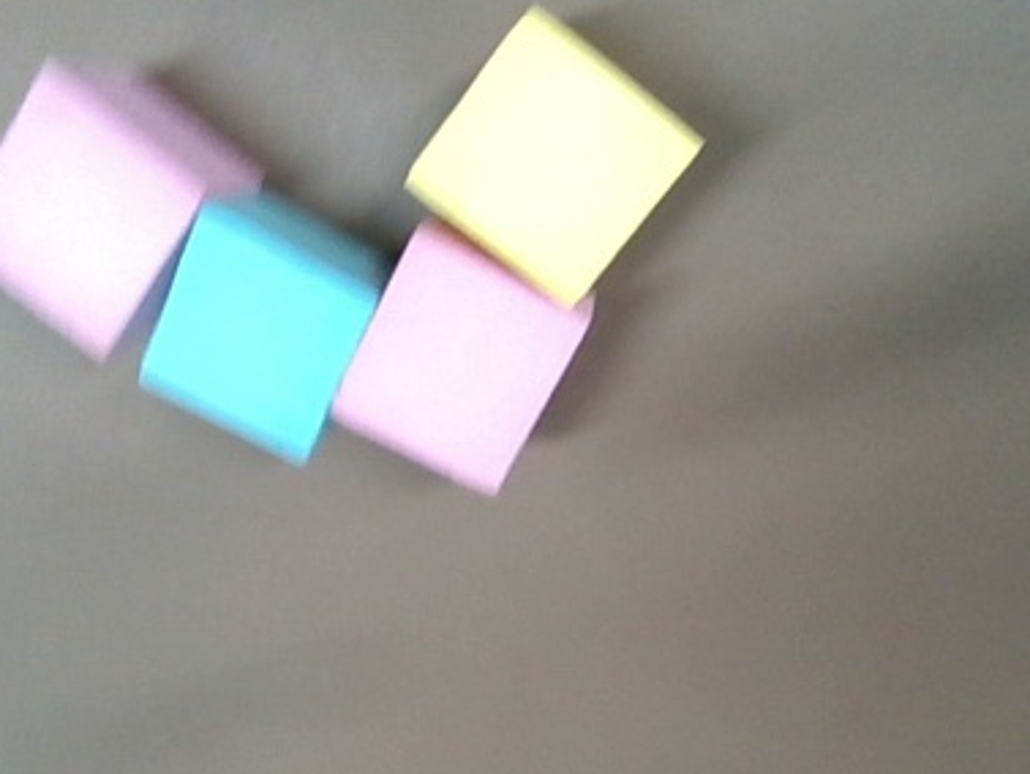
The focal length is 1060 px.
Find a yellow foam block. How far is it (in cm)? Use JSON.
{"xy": [554, 156], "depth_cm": 30.2}
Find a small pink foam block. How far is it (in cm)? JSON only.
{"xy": [99, 173], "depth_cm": 31.7}
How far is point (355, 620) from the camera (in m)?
0.43
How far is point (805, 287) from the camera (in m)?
0.36
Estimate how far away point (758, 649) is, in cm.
41.4
